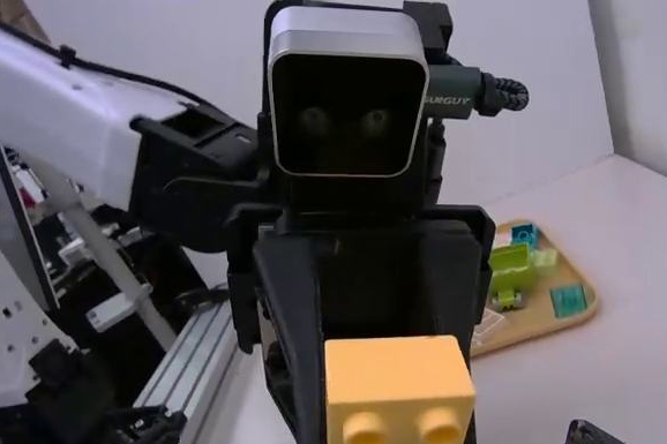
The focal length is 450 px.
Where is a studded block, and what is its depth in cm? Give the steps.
Position in the image: (399, 409)
Edges: (327, 417), (472, 412)
Size in pixels = √((472 - 327)² + (417 - 412)²) = 145 px
Physical size ≈ 3.1 cm
Depth = focal length × physical size / size in pixels = 450 × 3.1 / 145 = 9.6 cm
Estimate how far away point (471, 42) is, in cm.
69.3
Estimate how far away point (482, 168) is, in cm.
79.0
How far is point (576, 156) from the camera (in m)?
0.779
